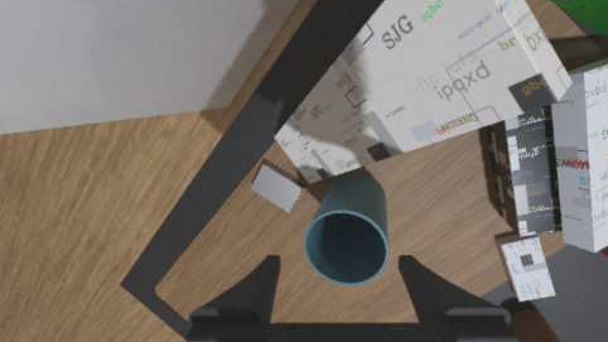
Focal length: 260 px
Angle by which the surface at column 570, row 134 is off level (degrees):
61 degrees
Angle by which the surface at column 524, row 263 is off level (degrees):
0 degrees
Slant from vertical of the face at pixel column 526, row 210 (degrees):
90 degrees
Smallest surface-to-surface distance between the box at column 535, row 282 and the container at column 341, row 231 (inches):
5in
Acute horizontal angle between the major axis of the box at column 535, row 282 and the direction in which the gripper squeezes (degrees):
65 degrees
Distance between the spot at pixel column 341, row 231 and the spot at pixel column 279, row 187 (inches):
3in
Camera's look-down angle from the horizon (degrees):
66 degrees
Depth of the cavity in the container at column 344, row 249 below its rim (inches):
4in
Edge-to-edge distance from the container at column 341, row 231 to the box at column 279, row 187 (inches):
1in
